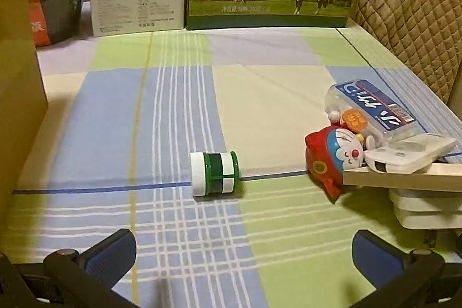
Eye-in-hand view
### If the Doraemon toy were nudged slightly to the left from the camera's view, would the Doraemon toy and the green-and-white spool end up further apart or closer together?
Closer together.

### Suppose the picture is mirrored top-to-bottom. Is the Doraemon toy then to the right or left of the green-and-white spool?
Right.

